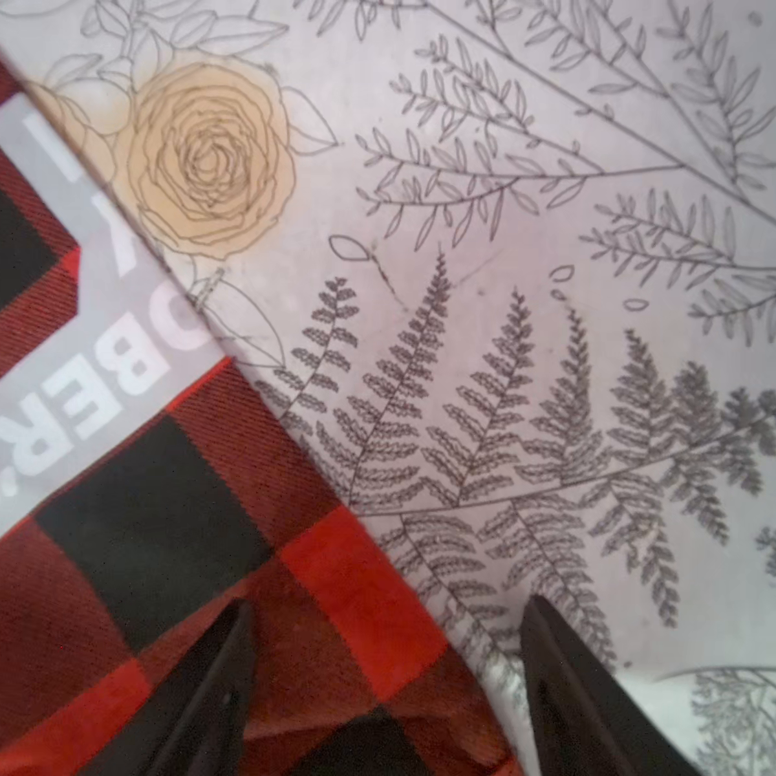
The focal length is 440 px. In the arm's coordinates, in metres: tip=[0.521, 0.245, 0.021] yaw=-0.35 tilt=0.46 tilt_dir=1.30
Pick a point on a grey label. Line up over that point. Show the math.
Grey label: pixel (61, 409)
Spot straight below the gripper: (383, 617)
Gap right in the image ≈ -0.073 m
Gap up in the image ≈ 0.045 m
Image right, in the arm's axes = (cos(yaw), sin(yaw)) = (cos(-0.35), sin(-0.35)) = (0.939, -0.343)
Image up, in the arm's axes = (-sin(yaw), cos(yaw)) = (0.343, 0.939)
Move = gap right × image right + gap up × image up = -0.073 × (0.939, -0.343) + 0.045 × (0.343, 0.939) = (-0.053, 0.067) m
New position = tip + move = (0.521, 0.245) + (-0.053, 0.067) = (0.468, 0.312) m
Distance to move = √((-0.053)² + 0.067²) = 0.085 m
Lined up to begin with (within 0.02 m)? 0.085 ≥ 0.02, so no
